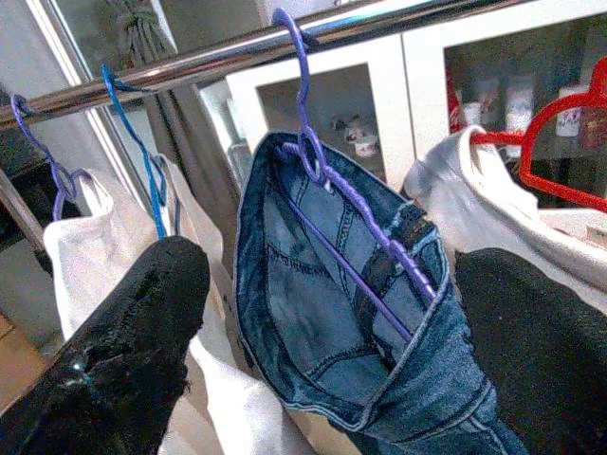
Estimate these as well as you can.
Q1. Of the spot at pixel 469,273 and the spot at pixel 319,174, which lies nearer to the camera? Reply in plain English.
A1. The spot at pixel 469,273 is closer.

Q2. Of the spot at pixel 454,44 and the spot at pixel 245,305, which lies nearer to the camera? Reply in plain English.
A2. The spot at pixel 245,305 is closer.

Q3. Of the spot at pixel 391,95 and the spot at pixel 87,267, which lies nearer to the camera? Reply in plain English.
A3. The spot at pixel 87,267 is closer.

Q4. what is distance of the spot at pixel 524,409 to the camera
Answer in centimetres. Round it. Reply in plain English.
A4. The depth is 8cm.

